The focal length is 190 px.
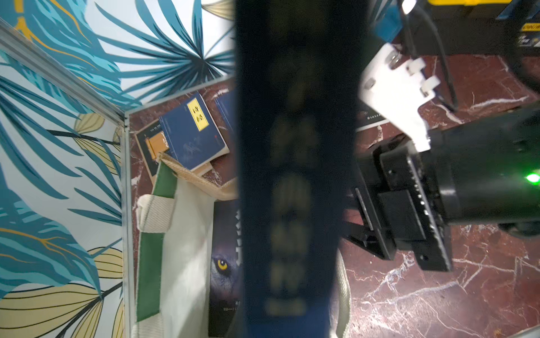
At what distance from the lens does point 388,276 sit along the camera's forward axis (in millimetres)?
364

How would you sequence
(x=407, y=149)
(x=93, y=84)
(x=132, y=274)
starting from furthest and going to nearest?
(x=93, y=84)
(x=132, y=274)
(x=407, y=149)

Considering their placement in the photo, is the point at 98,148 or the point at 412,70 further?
the point at 98,148

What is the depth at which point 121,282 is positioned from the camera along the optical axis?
0.458 m

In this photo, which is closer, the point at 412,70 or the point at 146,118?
the point at 412,70

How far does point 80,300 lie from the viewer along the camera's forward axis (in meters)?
0.364

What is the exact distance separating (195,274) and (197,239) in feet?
0.143

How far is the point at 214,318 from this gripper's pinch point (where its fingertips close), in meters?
0.304

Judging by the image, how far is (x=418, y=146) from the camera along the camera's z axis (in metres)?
0.115

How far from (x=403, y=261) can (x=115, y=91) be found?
0.810m

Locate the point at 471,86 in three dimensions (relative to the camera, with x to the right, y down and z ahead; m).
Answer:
(0.505, -0.190, 0.470)

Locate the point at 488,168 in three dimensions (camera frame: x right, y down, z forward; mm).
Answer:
(110, 0, 95)

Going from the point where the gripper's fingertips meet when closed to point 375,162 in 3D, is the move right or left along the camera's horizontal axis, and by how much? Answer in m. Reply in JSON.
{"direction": "right", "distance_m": 0.063}

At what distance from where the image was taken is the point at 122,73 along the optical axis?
1.638 ft

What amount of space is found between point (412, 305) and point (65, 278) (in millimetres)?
645

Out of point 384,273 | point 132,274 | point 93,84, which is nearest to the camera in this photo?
point 384,273

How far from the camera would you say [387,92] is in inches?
4.84

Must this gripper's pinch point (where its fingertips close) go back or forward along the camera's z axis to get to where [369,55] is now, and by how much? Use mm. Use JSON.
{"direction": "forward", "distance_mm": 28}

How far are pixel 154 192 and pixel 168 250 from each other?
0.226ft

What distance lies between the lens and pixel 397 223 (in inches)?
4.28

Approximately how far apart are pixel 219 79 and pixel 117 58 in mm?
249

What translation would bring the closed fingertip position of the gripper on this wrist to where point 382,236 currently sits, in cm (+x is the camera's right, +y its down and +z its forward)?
(7.1, -1.0, 2.3)

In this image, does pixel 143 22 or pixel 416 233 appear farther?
pixel 143 22

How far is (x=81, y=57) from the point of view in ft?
1.444

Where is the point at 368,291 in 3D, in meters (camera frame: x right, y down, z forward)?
(0.190, 0.220, 0.360)

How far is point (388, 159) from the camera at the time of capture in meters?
0.103

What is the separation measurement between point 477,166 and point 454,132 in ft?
0.075
